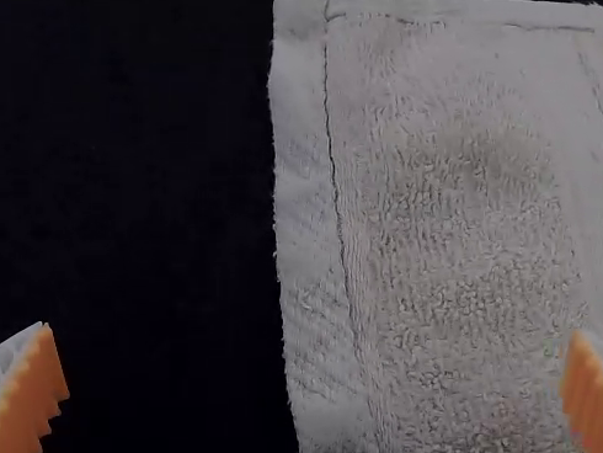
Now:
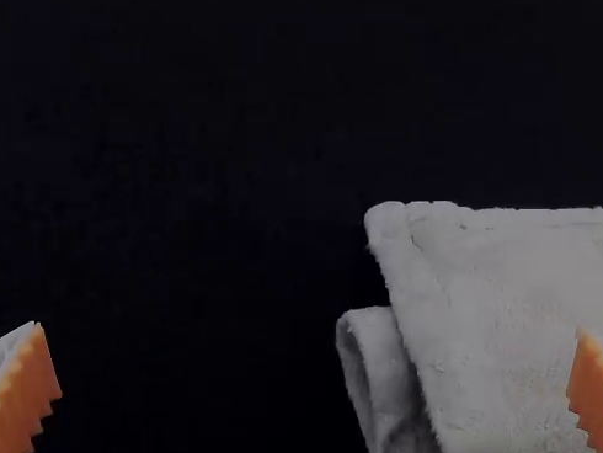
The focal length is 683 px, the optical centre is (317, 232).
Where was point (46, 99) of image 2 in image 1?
out of view
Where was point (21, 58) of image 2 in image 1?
out of view
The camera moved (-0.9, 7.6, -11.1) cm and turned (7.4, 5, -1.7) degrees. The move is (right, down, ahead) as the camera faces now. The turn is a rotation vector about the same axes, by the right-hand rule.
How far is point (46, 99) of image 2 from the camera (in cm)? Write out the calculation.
Match in image 1: out of view, so can't triangulate
Depth ≈ 22.5 cm
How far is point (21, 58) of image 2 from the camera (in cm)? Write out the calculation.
Match in image 1: out of view, so can't triangulate
Depth ≈ 23.4 cm
